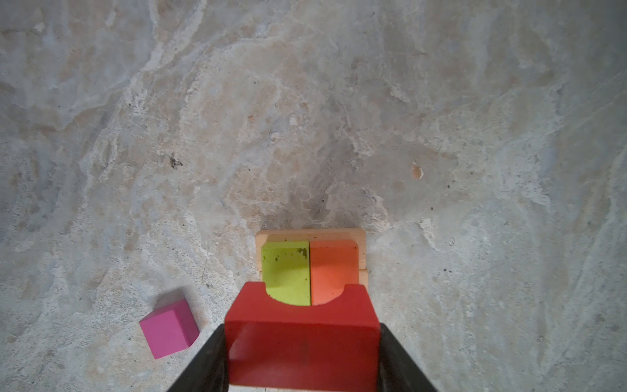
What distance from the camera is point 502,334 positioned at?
0.538 ft

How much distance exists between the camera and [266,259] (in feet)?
0.45

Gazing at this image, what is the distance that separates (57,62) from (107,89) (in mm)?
41

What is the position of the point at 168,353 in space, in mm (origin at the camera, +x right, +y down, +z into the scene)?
(-99, 98, 163)

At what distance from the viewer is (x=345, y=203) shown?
160 mm

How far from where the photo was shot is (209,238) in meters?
0.17

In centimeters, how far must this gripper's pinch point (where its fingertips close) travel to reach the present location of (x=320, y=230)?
6.9

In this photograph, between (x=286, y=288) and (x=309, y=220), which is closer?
(x=286, y=288)

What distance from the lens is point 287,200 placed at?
0.531 feet

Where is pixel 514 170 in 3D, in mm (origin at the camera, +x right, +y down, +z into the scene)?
(147, -26, 152)

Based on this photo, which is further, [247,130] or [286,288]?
[247,130]

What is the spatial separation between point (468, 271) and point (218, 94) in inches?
8.54

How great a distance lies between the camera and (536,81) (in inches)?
5.75

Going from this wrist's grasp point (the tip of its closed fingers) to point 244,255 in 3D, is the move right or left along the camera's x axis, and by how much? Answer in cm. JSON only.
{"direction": "left", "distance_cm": 4.3}

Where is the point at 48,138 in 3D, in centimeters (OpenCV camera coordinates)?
(-19.1, -5.2, 16.6)

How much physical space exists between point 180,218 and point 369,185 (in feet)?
0.47

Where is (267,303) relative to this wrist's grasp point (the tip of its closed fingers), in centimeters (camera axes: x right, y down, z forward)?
(-1.4, -1.2, 0.4)

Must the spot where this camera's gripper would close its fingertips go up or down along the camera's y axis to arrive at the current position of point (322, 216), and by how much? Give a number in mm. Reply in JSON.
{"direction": "up", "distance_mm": 46}

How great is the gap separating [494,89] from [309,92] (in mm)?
124

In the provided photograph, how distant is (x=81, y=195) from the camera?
6.66 inches

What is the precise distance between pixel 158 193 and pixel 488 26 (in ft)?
0.83

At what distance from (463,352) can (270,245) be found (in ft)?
0.55

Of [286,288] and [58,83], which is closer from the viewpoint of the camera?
[286,288]

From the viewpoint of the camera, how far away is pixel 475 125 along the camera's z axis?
0.15 meters

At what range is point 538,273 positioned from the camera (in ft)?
0.52
